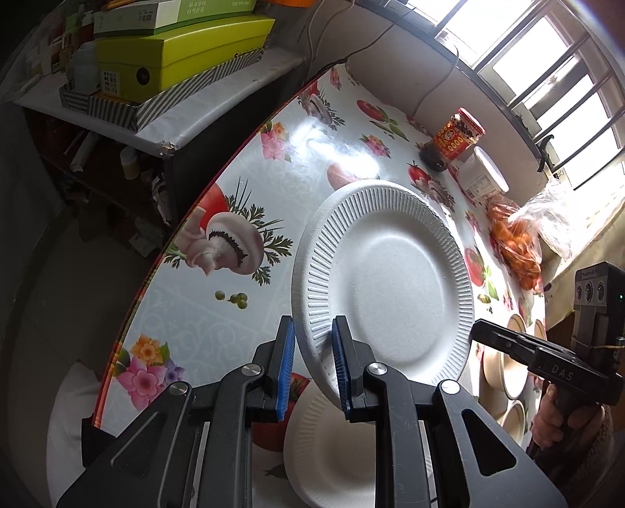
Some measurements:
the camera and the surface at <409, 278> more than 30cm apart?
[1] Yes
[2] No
2
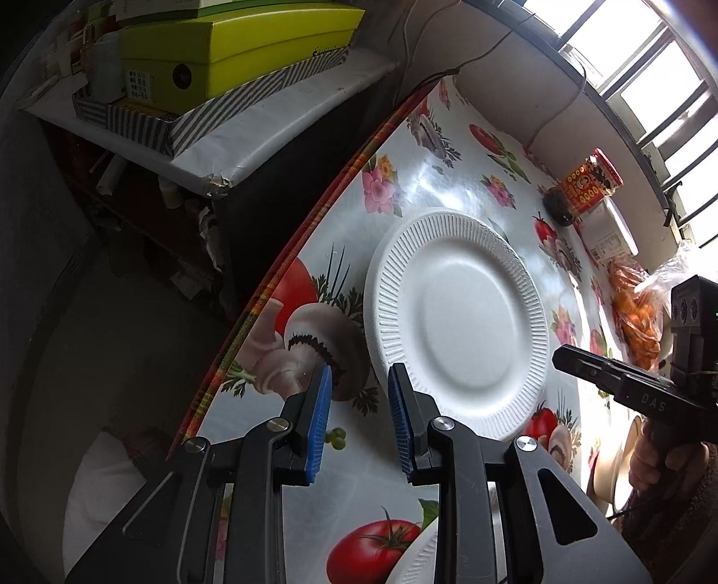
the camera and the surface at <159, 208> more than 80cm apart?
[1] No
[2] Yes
1
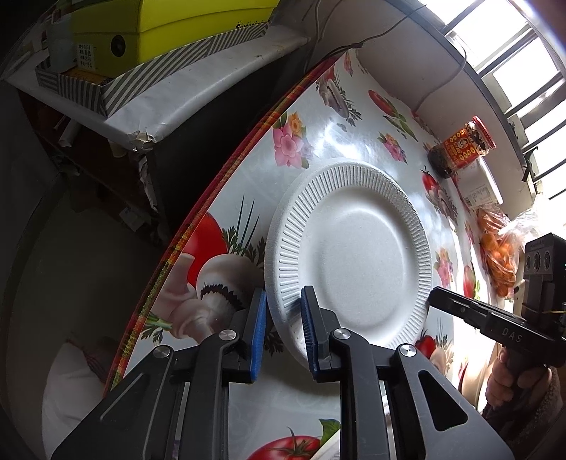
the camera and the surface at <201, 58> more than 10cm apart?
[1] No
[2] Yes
2
